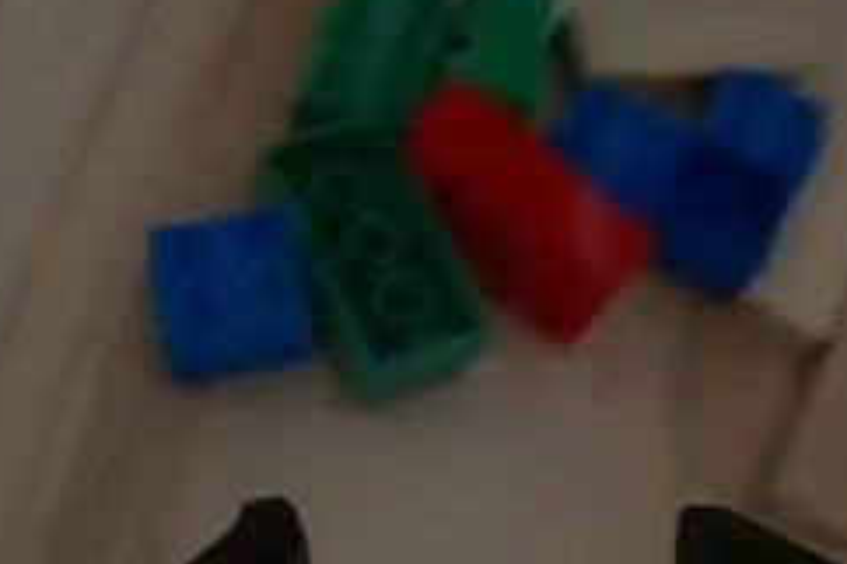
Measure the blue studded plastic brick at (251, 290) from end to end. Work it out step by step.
Physical size ≈ 3.3 cm
Edge pixels: (156, 309), (304, 281)
Size in pixels = √((304 − 156)² + (309 − 281)²) = 151 px
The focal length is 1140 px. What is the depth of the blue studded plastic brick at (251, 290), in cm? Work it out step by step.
Depth = focal length × physical size ÷ size in pixels = 1140 × 3.3 ÷ 151 = 24.9 cm
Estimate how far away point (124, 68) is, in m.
0.300
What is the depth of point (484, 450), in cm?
27.3
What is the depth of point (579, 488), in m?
0.275
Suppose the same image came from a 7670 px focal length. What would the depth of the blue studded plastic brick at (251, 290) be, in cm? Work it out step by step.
Depth = focal length × physical size ÷ size in pixels = 7670 × 3.3 ÷ 151 = 167.6 cm
